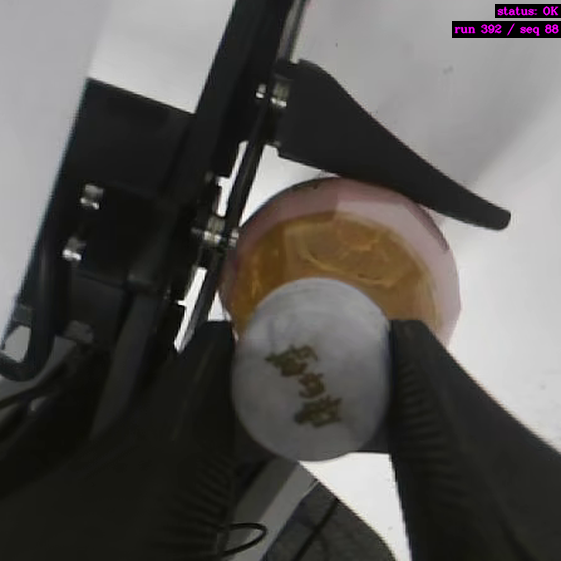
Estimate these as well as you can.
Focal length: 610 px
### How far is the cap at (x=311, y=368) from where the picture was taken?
105 mm

